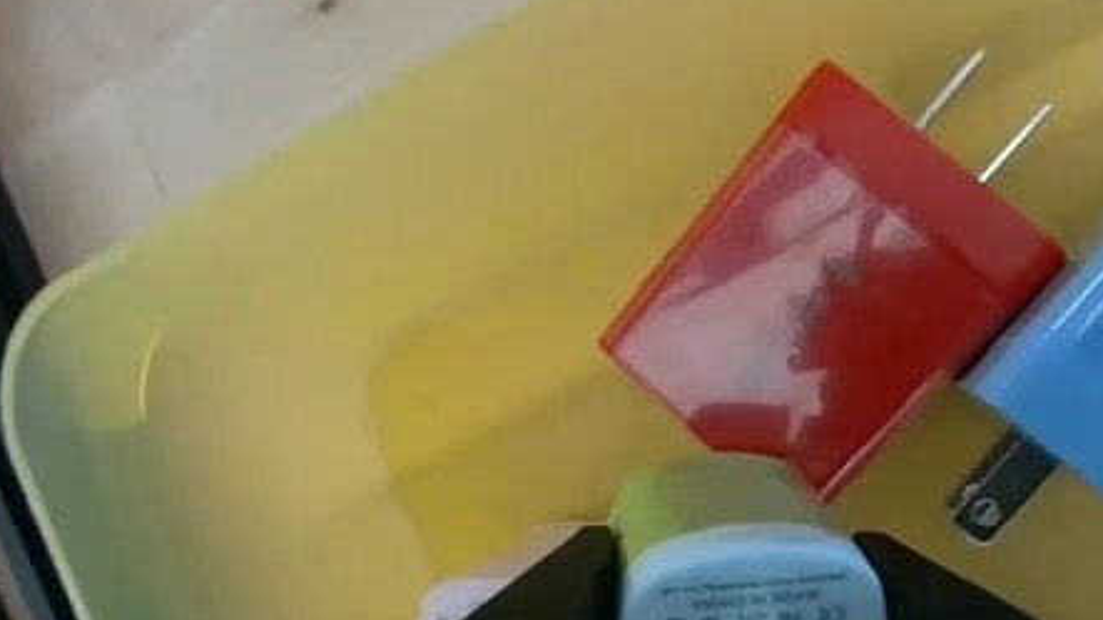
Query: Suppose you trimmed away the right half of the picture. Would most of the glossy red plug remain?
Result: No
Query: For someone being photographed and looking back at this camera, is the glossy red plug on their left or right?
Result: Left
